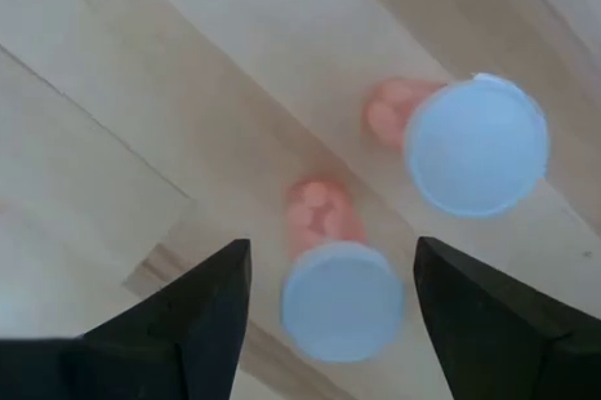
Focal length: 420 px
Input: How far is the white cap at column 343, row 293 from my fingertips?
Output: About 21 mm straight-line.
